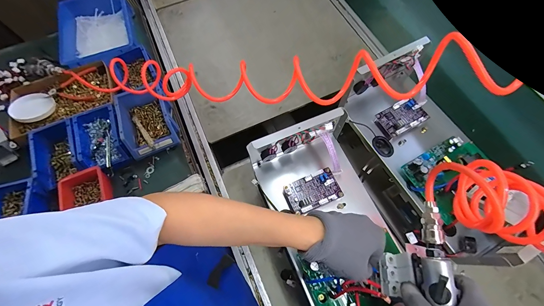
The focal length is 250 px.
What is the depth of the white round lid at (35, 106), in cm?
67.1
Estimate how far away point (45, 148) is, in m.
0.61
